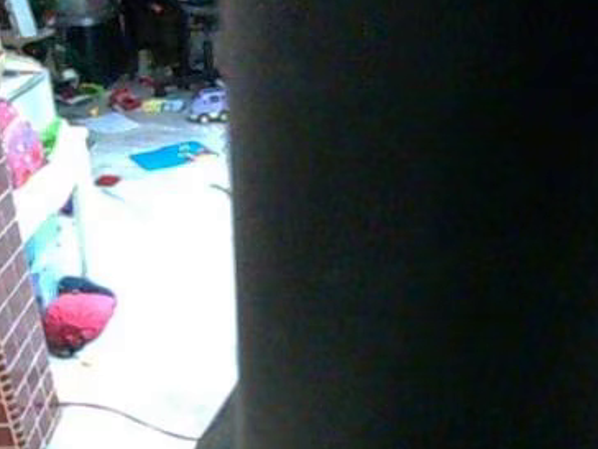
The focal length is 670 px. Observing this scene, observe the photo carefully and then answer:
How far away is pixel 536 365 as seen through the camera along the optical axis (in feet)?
0.197

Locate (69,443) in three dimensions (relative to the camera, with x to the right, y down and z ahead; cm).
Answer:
(-40.7, 38.9, 116.6)

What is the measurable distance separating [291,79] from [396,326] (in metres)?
0.024

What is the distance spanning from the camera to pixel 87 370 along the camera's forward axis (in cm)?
134.7

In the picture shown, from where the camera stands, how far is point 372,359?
0.063m

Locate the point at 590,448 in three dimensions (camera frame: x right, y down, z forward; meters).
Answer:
(0.028, 0.022, 0.062)

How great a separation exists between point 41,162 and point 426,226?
132.4 cm

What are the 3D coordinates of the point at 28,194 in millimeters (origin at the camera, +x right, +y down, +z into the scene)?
(-484, -51, 1204)

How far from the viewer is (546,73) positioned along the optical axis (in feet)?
0.182

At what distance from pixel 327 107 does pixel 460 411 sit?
3.1cm

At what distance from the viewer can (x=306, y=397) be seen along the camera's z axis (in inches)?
2.66

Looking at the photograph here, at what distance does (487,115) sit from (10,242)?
1.082 m

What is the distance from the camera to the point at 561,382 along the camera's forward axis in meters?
0.060

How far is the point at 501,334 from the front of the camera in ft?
0.195

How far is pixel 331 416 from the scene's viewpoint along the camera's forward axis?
0.067 meters

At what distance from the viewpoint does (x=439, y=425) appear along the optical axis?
6.3 cm
